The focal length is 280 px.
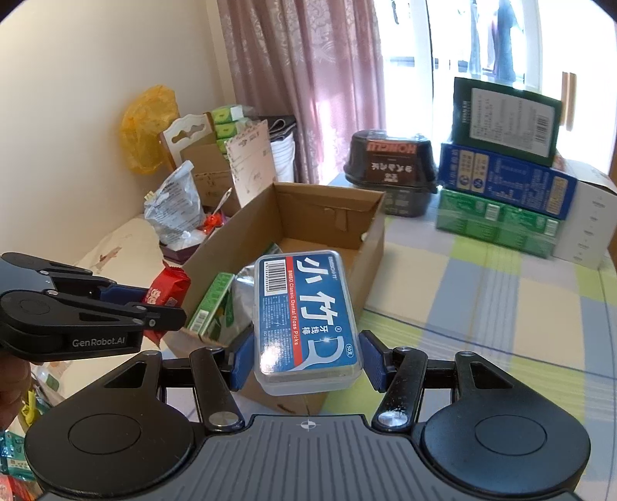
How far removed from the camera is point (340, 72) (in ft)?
4.30

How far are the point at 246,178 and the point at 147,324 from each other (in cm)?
117.7

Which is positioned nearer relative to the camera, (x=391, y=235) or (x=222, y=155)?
(x=391, y=235)

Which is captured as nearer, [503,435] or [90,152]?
[503,435]

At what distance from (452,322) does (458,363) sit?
0.35 m

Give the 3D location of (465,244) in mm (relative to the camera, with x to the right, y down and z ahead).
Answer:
(310, -42, 506)

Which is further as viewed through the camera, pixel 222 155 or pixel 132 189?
pixel 132 189

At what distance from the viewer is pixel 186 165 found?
1.03 meters

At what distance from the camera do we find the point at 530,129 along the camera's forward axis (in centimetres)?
32.6

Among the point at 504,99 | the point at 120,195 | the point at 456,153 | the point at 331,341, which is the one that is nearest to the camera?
the point at 331,341

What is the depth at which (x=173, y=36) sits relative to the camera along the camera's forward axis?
4.008 feet

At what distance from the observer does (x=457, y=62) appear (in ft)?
4.16

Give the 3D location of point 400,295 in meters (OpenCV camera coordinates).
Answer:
(0.147, 0.046, 0.441)

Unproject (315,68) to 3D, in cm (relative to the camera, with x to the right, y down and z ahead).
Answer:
(4.2, -108.0, 130.6)

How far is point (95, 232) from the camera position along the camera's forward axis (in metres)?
1.27

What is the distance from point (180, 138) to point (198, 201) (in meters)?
0.44

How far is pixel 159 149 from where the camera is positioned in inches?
48.84

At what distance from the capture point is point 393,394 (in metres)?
0.07

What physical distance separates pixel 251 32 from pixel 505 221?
1783 millimetres

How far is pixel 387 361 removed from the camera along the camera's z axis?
0.10 m

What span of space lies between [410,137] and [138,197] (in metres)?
1.53

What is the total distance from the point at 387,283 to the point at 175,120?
52.58 inches

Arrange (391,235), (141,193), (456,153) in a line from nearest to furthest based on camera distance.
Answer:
(456,153)
(391,235)
(141,193)
